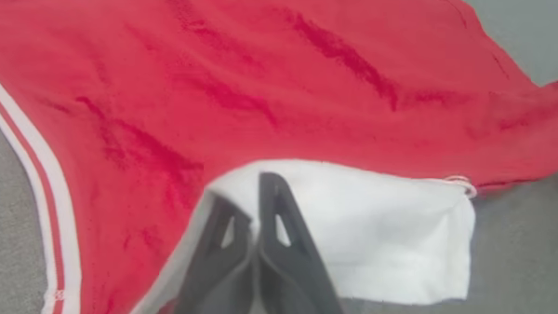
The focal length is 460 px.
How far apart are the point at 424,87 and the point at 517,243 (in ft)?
0.42

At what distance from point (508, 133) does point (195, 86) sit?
0.747 feet

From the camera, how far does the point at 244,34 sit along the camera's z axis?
0.32 metres

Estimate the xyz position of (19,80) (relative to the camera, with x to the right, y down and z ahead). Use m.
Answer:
(-0.142, -0.042, 0.244)

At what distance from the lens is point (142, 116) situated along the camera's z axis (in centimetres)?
25.6

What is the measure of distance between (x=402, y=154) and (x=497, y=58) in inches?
7.02

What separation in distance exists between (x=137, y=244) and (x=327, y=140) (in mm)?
138

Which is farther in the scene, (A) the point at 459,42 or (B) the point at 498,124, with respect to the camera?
(A) the point at 459,42

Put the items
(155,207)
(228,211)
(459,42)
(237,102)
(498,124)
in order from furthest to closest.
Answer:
(459,42) > (498,124) > (237,102) > (155,207) > (228,211)

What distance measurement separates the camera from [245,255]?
0.266 feet

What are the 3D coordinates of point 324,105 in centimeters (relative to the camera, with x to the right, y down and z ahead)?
(3.0, -3.5, 31.0)

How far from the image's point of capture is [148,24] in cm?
29.7

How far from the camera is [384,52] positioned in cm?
36.5

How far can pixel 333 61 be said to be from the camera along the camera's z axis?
1.121ft

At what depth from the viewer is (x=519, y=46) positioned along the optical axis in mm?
476

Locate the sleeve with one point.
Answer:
(383, 236)

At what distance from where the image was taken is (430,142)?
12.87 inches

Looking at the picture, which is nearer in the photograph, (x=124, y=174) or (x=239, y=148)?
(x=124, y=174)
